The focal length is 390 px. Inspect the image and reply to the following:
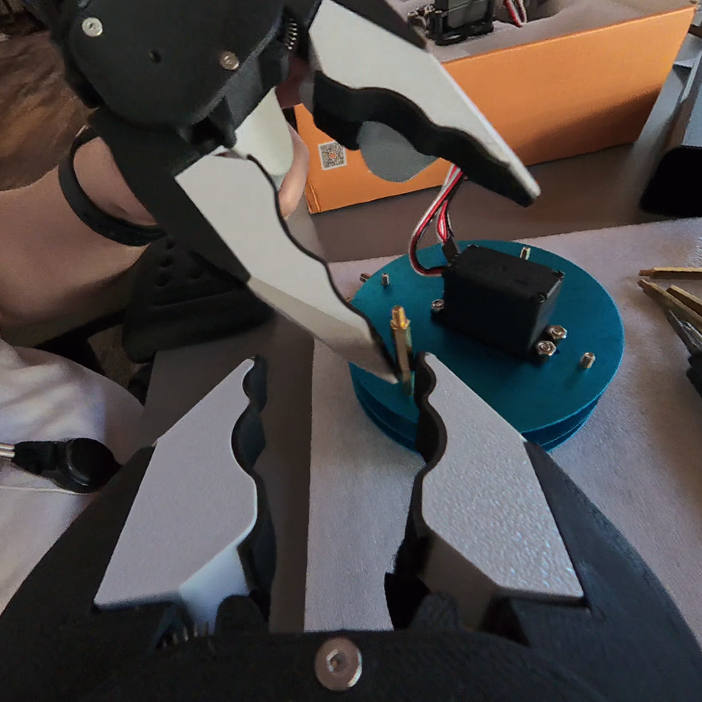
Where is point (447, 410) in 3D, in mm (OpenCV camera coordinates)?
(25, 16, 101)

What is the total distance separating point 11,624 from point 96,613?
1.2 cm

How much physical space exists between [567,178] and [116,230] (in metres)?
0.330

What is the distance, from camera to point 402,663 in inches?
1.82

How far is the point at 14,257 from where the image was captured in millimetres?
283

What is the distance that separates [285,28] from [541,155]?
270 millimetres

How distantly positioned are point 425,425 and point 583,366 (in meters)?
0.091

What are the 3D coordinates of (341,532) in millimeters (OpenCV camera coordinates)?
(-4, 81, 165)

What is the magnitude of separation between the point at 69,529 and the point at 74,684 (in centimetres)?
2.9

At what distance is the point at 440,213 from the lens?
0.194 metres

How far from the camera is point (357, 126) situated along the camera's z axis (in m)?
0.175

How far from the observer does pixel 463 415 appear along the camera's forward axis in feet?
0.326

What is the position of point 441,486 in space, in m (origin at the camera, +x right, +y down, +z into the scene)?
(0.019, 0.028, 0.078)

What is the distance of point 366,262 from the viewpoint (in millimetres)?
291

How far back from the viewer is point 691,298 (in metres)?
0.220

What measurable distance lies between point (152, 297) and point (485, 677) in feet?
0.921

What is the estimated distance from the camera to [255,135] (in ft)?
0.536

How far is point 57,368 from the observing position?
26.0cm
